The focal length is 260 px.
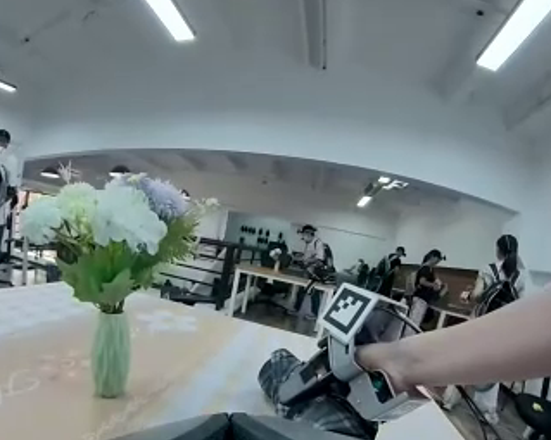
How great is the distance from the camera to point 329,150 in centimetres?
345.2

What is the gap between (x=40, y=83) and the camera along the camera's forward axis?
384.3 cm

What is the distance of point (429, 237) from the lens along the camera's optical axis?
16.379 ft

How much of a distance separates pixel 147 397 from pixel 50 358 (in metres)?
0.205

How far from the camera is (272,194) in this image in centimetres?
587.9

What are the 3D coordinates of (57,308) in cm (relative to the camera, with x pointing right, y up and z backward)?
(-58.0, -20.7, -52.1)

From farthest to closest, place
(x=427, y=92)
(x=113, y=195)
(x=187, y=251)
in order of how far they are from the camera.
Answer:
(x=427, y=92), (x=187, y=251), (x=113, y=195)

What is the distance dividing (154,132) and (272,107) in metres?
1.790

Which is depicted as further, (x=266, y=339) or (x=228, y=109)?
(x=228, y=109)

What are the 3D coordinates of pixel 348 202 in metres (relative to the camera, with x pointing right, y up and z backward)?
(1.528, 0.389, -5.686)

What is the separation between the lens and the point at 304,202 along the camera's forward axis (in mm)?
5790

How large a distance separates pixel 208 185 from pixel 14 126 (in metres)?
4.242

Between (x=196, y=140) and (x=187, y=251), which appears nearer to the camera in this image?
(x=187, y=251)

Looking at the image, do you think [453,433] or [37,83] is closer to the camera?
[453,433]

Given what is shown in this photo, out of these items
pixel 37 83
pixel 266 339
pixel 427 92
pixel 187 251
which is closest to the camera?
pixel 187 251

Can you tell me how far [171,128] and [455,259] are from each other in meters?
5.026

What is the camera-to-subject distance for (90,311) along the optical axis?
0.567 m

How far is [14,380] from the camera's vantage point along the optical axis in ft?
0.703

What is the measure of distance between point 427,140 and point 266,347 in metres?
3.621

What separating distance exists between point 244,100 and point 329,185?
8.934ft

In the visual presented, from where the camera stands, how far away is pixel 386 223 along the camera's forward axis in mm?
5569

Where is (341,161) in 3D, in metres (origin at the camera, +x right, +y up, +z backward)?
(0.824, 0.748, -3.410)

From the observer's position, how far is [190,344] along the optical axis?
525mm
